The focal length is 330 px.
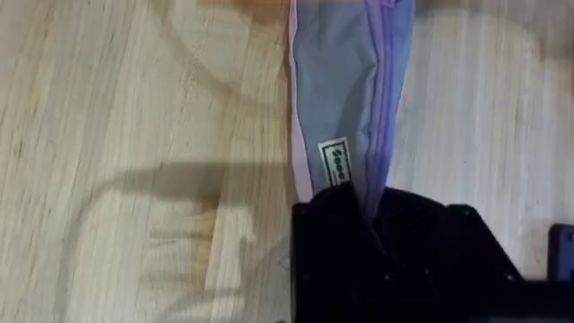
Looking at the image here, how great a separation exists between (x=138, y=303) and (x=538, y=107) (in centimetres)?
37.8

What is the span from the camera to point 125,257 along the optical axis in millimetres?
238

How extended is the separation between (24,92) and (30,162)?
0.052 metres

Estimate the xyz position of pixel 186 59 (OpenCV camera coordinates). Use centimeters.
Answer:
(-7.7, -8.4, 26.0)

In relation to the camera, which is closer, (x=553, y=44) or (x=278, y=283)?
(x=278, y=283)

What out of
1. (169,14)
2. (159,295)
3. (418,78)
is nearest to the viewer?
(159,295)

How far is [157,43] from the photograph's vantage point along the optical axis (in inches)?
10.15

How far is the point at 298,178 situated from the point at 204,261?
0.314 ft

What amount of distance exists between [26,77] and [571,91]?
0.466m

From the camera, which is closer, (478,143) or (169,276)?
(169,276)

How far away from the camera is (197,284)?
243mm

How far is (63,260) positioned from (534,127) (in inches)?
15.90

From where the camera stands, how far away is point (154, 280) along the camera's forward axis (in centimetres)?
23.9

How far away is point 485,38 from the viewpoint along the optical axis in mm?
301

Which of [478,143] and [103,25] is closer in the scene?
[103,25]

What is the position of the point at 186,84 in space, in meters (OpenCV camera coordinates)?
(-0.077, -0.063, 0.258)

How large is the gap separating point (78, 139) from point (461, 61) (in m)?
0.325

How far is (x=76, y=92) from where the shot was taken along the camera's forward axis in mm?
245

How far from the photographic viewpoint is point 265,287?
0.250 metres

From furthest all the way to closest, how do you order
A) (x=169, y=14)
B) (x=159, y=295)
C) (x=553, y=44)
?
(x=553, y=44) → (x=169, y=14) → (x=159, y=295)

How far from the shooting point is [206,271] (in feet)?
0.804

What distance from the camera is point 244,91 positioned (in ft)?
0.865

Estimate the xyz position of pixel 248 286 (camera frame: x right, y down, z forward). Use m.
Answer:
(-0.027, 0.093, 0.248)
